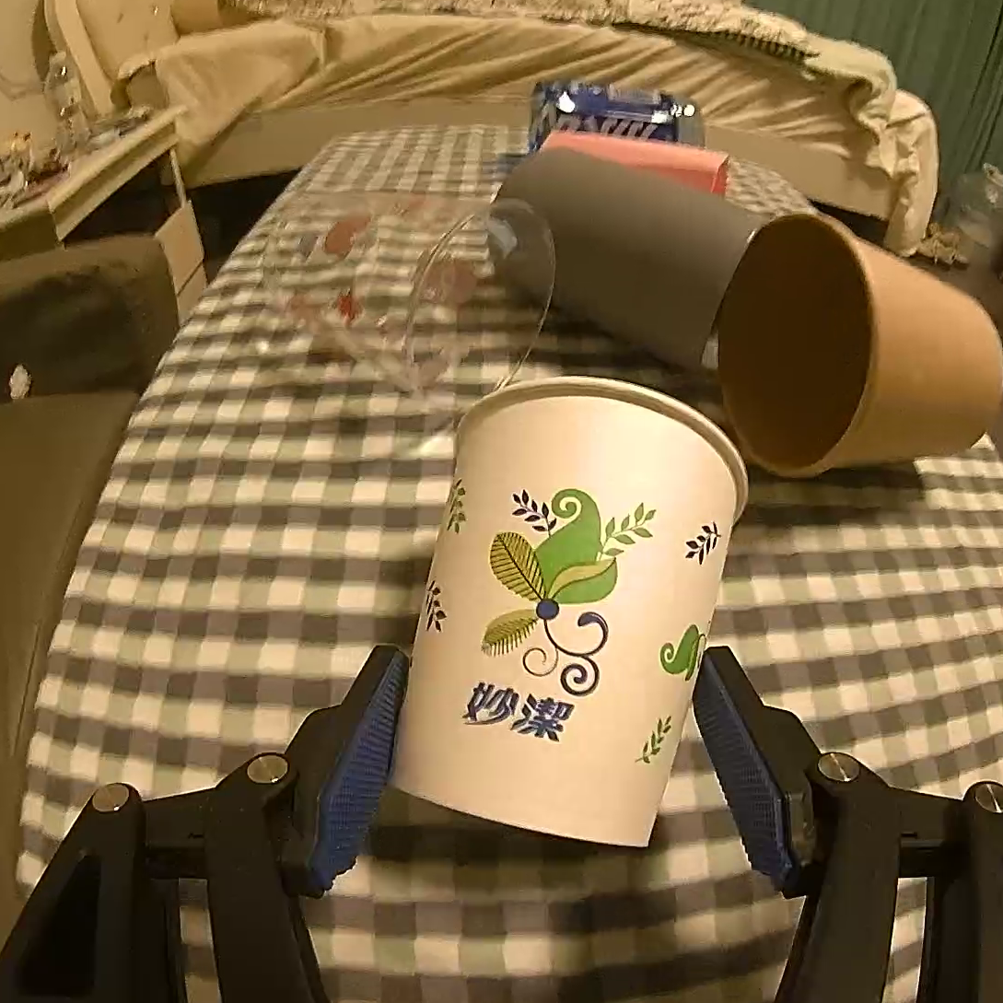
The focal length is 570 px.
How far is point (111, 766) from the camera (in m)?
0.110
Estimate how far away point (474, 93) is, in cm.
92.9
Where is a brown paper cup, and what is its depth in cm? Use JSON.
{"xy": [849, 358], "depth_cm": 17.2}
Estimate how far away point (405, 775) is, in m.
0.092
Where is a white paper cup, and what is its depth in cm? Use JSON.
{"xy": [594, 500], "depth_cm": 10.0}
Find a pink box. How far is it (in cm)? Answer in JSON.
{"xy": [696, 168], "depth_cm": 23.1}
